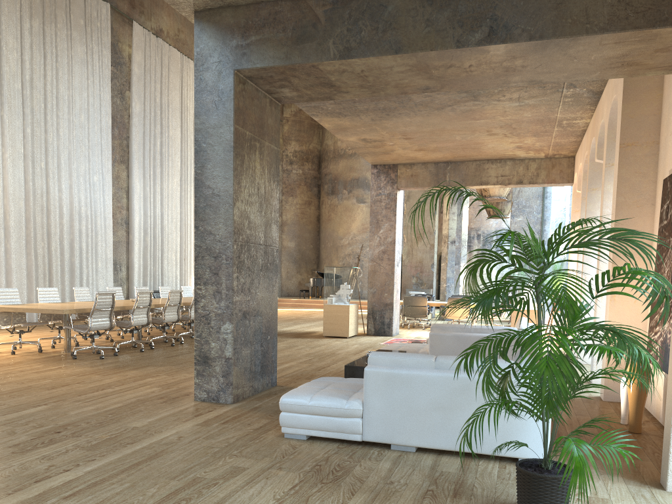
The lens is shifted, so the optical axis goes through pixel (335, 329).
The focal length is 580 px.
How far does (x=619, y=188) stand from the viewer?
6.18 metres

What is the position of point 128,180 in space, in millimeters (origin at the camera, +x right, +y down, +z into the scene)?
(-6195, -4484, 17256)

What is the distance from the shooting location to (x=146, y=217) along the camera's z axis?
58.5 ft

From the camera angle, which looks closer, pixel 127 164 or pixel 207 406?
pixel 207 406

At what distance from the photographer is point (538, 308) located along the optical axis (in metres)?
3.12

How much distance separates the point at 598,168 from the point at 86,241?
1256 centimetres

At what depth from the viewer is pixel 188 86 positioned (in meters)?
19.7

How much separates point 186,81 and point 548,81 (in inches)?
658

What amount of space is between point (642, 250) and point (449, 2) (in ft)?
10.5

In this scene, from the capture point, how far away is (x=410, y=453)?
429 cm

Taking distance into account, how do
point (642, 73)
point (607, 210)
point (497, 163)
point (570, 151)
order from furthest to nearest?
point (497, 163), point (570, 151), point (607, 210), point (642, 73)

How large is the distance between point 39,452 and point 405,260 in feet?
54.9

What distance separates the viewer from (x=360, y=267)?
27067 millimetres

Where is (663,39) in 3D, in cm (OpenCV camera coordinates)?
(264, -234, 465)

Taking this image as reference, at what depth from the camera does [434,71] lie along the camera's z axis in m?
5.45

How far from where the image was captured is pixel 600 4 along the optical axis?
4551 millimetres

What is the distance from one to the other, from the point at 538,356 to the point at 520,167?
34.0 feet

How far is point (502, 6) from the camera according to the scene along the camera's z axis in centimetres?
477

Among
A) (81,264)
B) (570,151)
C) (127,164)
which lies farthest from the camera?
(127,164)

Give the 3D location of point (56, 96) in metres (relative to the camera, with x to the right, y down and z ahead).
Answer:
(-6.92, -5.78, 14.29)

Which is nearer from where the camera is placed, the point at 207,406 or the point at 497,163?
the point at 207,406

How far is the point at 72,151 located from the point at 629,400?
1440 centimetres

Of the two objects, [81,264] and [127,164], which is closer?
[81,264]
